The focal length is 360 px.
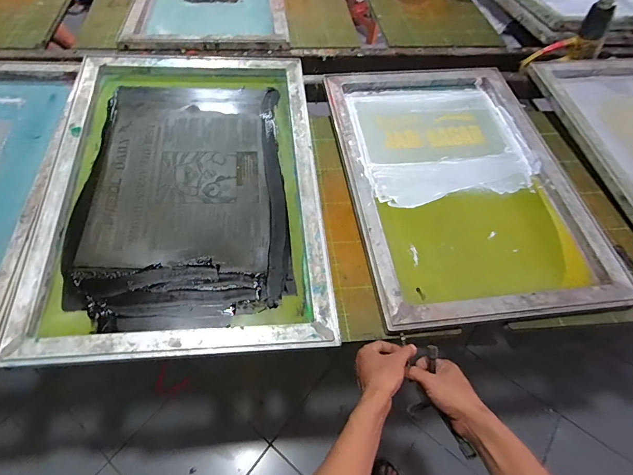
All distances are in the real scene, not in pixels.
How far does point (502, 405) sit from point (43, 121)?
6.184 ft

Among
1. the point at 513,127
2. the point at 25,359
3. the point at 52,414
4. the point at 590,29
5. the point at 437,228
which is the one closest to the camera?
the point at 25,359

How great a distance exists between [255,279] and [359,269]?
0.670ft

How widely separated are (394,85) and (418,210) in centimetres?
43.9

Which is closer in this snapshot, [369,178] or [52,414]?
[369,178]

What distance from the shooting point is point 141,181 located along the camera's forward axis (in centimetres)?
74.5

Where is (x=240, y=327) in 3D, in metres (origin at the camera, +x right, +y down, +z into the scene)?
(-0.128, 0.149, 0.596)

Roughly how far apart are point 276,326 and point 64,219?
457 millimetres

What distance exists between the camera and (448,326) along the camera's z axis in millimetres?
658

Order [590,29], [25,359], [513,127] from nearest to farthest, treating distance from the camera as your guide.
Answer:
1. [25,359]
2. [513,127]
3. [590,29]

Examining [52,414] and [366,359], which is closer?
[366,359]

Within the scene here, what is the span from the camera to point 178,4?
1.271 m

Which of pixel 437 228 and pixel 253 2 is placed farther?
pixel 253 2

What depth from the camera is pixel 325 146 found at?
91.9cm

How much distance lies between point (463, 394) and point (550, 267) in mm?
385

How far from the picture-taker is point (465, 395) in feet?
1.785

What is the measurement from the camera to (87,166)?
0.743 m

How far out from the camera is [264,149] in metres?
0.836

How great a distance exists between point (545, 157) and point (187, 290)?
847 mm

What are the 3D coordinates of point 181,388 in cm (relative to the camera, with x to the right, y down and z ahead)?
(-53.0, 58.9, 138.6)

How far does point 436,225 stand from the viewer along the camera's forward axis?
76.9 centimetres

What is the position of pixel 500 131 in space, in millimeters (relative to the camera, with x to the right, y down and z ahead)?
(469, -272, 977)

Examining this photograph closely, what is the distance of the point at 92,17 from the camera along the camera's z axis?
4.306ft
